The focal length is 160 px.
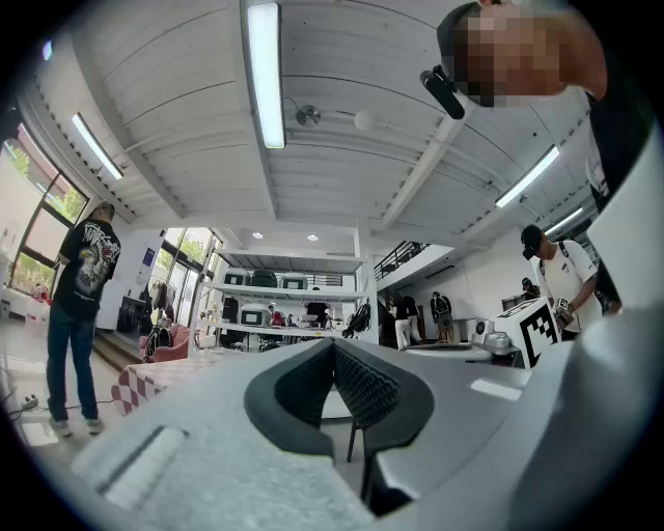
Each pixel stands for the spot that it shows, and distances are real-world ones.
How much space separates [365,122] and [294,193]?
1494mm

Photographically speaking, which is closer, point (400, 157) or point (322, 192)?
point (400, 157)

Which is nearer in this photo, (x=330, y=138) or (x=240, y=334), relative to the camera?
(x=330, y=138)

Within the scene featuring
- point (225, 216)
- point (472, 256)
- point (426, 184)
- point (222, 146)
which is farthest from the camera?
point (472, 256)

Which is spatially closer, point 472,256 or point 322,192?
point 322,192

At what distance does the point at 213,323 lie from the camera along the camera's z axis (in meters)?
1.359

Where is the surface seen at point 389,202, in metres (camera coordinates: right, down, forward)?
(0.942, -0.979, 2.404)

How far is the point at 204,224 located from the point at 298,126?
2440mm

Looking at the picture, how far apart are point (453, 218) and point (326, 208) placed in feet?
8.216

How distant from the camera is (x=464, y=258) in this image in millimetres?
3831

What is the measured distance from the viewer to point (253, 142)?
4.194 ft

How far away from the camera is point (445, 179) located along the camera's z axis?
1819 millimetres

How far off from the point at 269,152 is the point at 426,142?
1.879 meters

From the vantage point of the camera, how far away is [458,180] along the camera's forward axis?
70.26 inches

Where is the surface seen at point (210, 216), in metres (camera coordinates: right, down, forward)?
(-2.297, -0.859, 2.432)

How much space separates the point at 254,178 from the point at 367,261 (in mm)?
1945

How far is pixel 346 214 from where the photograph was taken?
8.886 feet

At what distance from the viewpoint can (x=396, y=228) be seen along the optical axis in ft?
9.269

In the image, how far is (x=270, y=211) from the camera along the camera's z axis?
2334 mm

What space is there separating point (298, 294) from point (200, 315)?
6.599 m

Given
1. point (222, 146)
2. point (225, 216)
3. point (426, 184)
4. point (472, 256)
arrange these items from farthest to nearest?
point (472, 256)
point (225, 216)
point (426, 184)
point (222, 146)

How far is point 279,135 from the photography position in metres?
1.114

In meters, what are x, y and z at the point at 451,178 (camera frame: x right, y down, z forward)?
(1.723, -1.202, 1.774)
